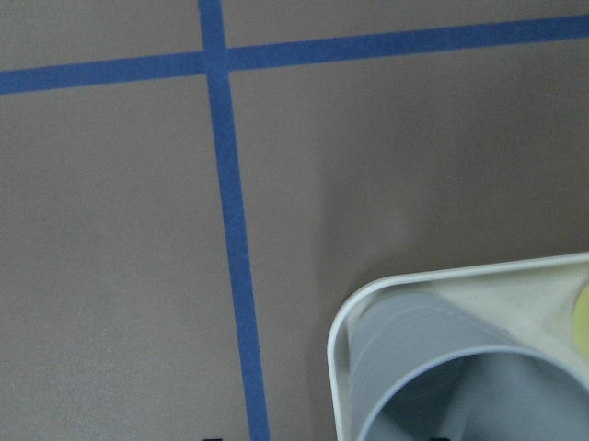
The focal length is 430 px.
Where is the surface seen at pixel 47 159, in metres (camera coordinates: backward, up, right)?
(-0.192, 0.029, -0.111)

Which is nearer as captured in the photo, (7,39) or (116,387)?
(7,39)

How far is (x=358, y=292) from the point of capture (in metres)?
0.20

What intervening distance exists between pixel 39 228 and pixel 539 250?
9.19 inches

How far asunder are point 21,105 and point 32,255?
2.69 inches

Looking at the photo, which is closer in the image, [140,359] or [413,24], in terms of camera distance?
[413,24]

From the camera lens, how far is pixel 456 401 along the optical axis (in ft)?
0.64

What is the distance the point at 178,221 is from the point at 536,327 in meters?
0.18

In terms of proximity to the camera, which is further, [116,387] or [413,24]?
[116,387]

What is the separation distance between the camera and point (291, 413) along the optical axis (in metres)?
0.21

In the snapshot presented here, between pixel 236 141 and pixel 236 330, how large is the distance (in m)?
0.09

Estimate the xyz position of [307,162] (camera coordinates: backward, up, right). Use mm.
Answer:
(-194, 28, 6)

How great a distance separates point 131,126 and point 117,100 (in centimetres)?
1.2

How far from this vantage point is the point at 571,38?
0.614 ft

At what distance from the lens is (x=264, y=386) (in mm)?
210

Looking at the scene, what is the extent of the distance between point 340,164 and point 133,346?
5.16 inches

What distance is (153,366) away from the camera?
0.21 metres

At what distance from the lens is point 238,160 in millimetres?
193

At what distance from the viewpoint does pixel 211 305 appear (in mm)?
203

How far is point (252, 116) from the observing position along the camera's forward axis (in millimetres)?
190

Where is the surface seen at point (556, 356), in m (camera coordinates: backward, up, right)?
(-0.208, -0.065, 0.127)
